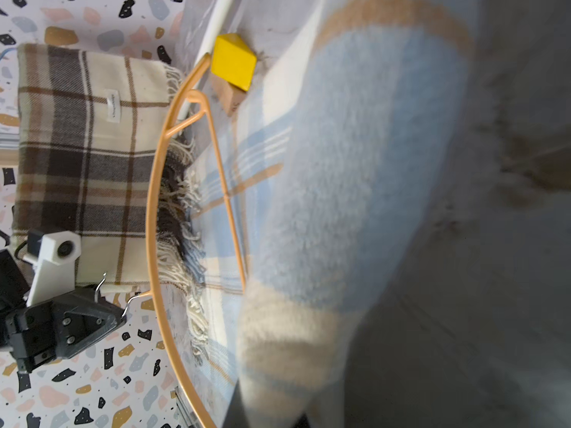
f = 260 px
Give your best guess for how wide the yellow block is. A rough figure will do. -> about 42 mm
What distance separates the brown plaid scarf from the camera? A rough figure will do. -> about 438 mm
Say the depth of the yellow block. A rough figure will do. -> about 231 mm
